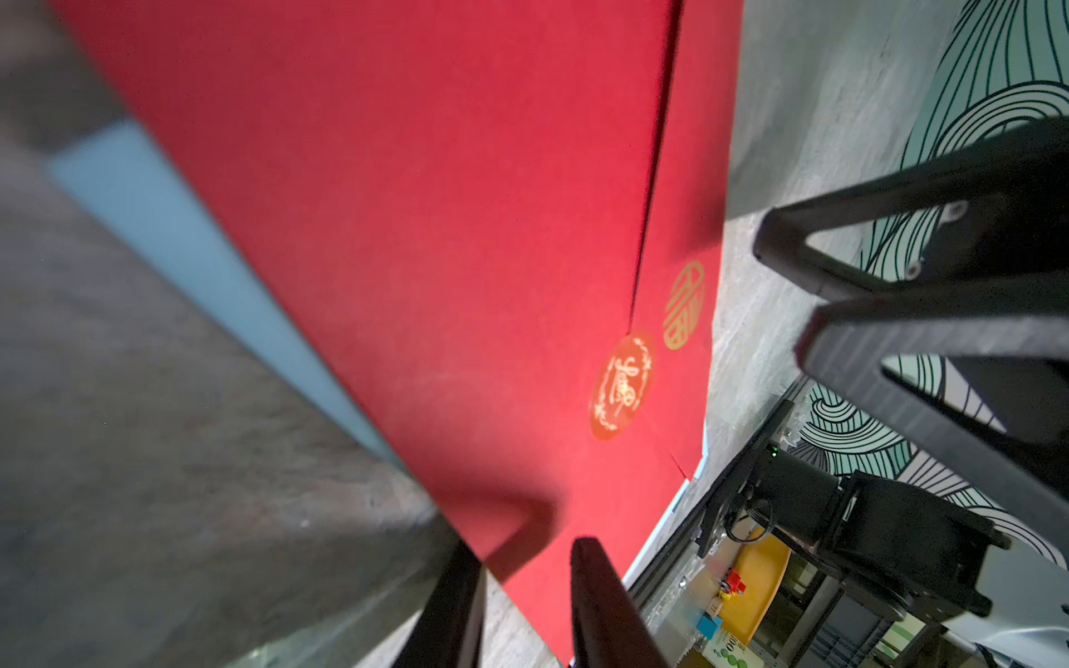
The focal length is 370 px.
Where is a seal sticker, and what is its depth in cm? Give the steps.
Position in the image: (622, 385)
Opposite edges: (603, 438), (640, 334)
Size in pixels = √((640 − 603)² + (438 − 334)²) = 110 px
True size ≈ 3.4 cm
Depth = focal length × true size ÷ size in pixels = 370 × 3.4 ÷ 110 = 11.4 cm
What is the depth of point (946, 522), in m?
0.273
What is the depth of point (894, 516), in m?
0.286
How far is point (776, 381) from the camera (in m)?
0.339
